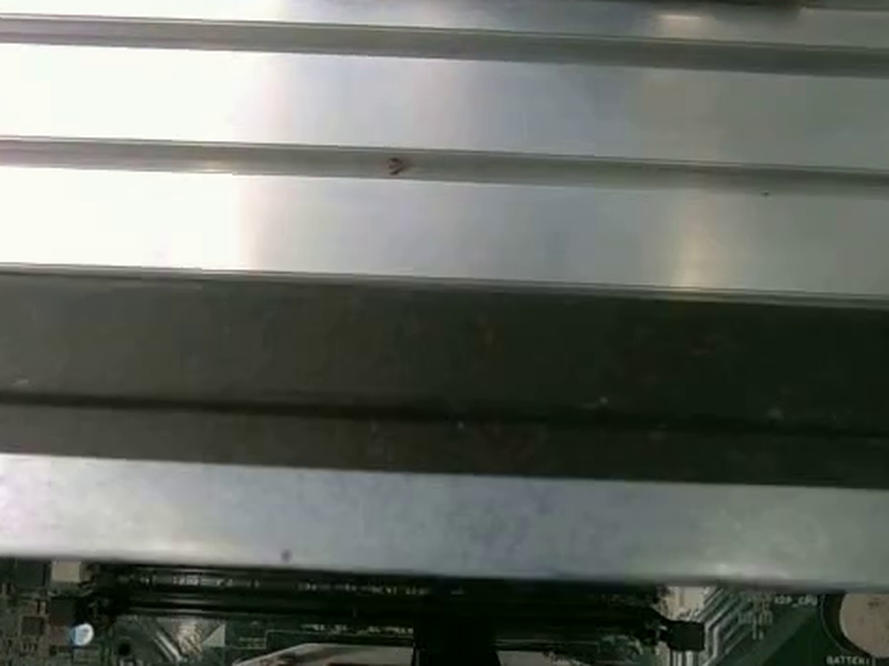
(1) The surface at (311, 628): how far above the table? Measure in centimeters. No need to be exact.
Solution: It's 3 centimetres up.
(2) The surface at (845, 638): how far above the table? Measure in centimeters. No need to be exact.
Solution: Its height is 3 centimetres.
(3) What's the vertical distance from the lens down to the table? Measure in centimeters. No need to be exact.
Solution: The camera is at 23 centimetres.
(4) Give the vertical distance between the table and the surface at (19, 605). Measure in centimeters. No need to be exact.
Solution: Its height is 3 centimetres.
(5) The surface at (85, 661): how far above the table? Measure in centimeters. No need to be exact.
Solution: Its height is 3 centimetres.
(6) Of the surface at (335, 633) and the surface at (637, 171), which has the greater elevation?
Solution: It's the surface at (335, 633).
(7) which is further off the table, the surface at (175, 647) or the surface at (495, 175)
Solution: The surface at (175, 647) is higher.
